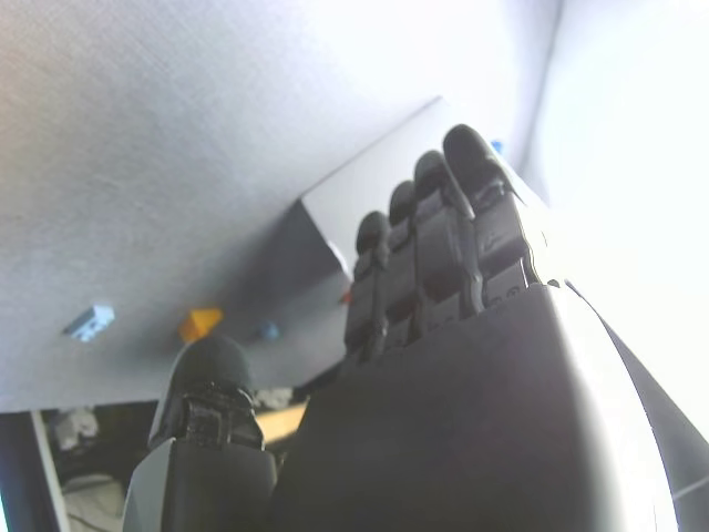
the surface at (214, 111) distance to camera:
20.1 cm.
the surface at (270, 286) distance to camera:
40.3 cm.
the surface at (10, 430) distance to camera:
51.2 cm.
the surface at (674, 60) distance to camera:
23.9 cm.
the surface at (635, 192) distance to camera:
35.1 cm.
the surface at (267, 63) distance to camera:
19.5 cm.
